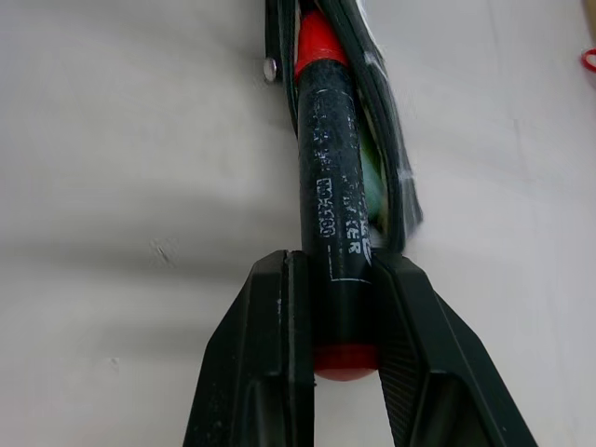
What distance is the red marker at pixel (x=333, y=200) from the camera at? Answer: Estimated at 9.3 cm.
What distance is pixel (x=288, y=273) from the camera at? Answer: Estimated at 7.9 cm.
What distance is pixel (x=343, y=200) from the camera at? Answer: Estimated at 9.4 cm.
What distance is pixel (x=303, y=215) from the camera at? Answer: Estimated at 9.6 cm.
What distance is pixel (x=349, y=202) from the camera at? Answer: Estimated at 9.4 cm.
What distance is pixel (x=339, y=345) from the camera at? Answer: Estimated at 7.7 cm.
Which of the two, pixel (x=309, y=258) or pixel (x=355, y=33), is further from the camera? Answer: I think pixel (x=355, y=33).
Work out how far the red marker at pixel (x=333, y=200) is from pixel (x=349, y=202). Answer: About 0.4 cm apart.
